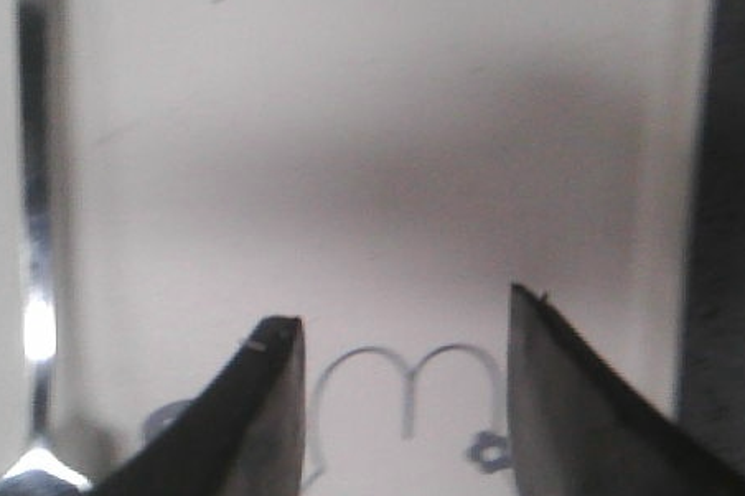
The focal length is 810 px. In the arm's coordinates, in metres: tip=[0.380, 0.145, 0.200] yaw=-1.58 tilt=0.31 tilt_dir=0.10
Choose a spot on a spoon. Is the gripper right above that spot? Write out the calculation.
Spoon: pixel (40, 483)
Where the gripper would land: (424, 260)
Error right in the picture ≈ -0.091 m
Error up in the picture ≈ -0.047 m
Picture right, in the arm's axes = (cos(yaw), sin(yaw)) = (cos(-1.58), sin(-1.58)) = (-0.009, -1.000)
Picture up, in the arm's axes = (-sin(yaw), cos(yaw)) = (1.000, -0.009)
Move = error right * picture right + error up * picture up = -0.091 * (-0.009, -1.000) + (-0.047) * (1.000, -0.009) = (-0.046, 0.091) m
Target = tip + move = (0.380, 0.145) + (-0.046, 0.091) = (0.334, 0.236) m
Distance to move = sqrt((-0.046)^2 + 0.091^2) = 0.102 m
Lined up (within 0.02 m)? 0.102 >= 0.02, so no
